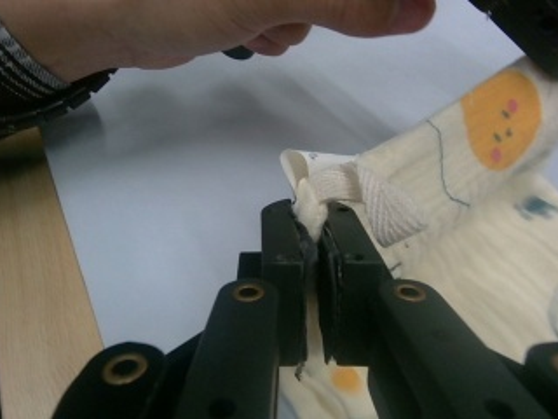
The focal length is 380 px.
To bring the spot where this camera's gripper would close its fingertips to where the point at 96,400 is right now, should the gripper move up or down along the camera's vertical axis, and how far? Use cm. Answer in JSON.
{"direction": "down", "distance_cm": 1.9}

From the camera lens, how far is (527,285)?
153 mm

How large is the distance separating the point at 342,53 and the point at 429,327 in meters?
0.227

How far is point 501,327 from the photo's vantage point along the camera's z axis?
138 millimetres

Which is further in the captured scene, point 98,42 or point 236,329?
point 98,42

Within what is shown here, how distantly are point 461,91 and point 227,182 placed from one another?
149 mm

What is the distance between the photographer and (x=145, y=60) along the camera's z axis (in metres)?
0.173

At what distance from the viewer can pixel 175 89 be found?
0.776 feet

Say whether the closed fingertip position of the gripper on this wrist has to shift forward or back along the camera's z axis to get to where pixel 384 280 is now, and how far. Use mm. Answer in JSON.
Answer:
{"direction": "back", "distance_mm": 36}

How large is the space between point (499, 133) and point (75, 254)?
194mm

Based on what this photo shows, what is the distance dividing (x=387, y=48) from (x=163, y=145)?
0.160 meters

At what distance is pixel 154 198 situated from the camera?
19.2 cm

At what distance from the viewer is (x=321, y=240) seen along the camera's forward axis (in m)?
0.093

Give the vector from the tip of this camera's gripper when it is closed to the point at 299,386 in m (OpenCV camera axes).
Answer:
(0.001, 0.057, 0.023)

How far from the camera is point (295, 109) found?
224 mm

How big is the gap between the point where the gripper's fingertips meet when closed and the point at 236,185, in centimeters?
8.8

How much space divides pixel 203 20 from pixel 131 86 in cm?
11.7

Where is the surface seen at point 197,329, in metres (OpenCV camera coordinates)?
(-0.033, 0.049, 0.154)

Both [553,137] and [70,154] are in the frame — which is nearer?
[553,137]

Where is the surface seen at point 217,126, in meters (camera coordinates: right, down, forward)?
(-0.036, -0.048, 0.218)

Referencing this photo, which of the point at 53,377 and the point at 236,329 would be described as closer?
the point at 236,329

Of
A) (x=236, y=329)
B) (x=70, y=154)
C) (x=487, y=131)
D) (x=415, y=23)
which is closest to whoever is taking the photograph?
(x=236, y=329)

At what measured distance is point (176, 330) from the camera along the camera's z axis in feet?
0.505

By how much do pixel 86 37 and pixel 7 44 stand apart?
1.25 inches

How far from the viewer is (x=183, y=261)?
0.171 metres

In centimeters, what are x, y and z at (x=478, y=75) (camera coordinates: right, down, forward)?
(12.2, -8.1, 23.2)

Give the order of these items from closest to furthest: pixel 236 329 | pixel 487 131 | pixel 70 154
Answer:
1. pixel 236 329
2. pixel 487 131
3. pixel 70 154
